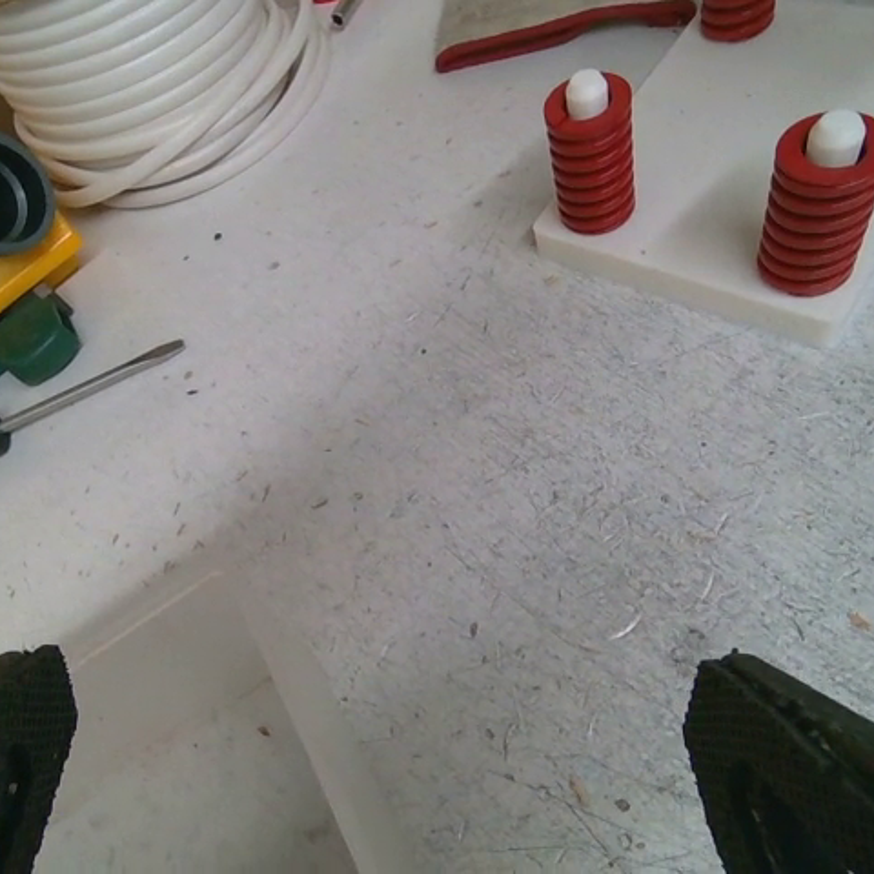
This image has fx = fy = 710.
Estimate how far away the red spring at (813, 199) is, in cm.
21.2
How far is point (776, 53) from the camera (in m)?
0.304
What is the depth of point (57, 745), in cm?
9.1
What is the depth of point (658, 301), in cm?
27.5
